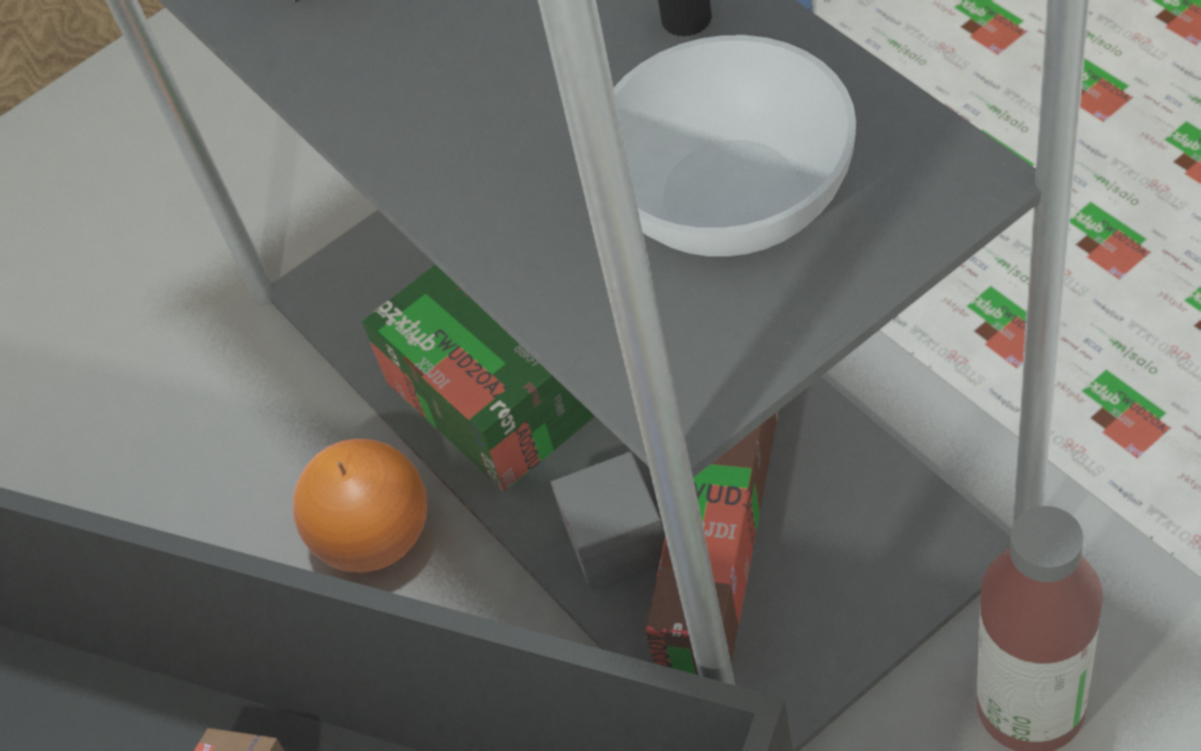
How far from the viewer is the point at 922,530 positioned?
98.3cm

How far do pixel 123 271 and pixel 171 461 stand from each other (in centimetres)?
15.6

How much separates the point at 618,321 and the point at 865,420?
18.26 inches

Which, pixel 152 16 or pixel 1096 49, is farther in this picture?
pixel 1096 49

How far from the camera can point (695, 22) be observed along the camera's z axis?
800mm

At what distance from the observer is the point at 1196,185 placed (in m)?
2.26

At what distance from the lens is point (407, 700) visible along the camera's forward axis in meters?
0.90

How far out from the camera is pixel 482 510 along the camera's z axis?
103.1 centimetres

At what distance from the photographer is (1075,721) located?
896 mm

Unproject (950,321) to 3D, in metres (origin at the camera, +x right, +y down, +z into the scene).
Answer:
(0.413, -0.064, 2.200)

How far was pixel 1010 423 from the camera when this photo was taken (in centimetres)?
210.8

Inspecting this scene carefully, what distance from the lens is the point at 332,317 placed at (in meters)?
1.13

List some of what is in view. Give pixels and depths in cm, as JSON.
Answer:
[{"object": "bottle", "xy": [1038, 634], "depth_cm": 81.4}, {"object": "bowl", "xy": [734, 142], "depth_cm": 76.1}]

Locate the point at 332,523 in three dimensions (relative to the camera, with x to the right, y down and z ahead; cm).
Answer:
(-14.1, 7.8, 97.9)

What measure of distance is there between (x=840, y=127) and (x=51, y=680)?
1.818ft

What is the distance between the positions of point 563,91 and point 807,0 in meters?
2.03

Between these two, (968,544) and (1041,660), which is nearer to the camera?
(1041,660)
